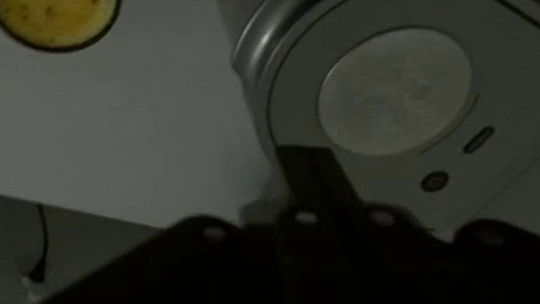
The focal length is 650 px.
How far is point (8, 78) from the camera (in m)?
0.61
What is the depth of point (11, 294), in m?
1.14
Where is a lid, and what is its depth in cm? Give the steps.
Position in the image: (393, 88)
Endpoints: (318, 117), (471, 69)
Apparent size = sqrt((471 - 318)**2 + (117 - 69)**2) = 160 px
Actual size ~ 6.3 cm
Depth = focal length * actual size / apparent size = 650 * 6.3 / 160 = 25.6 cm
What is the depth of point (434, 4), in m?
0.24
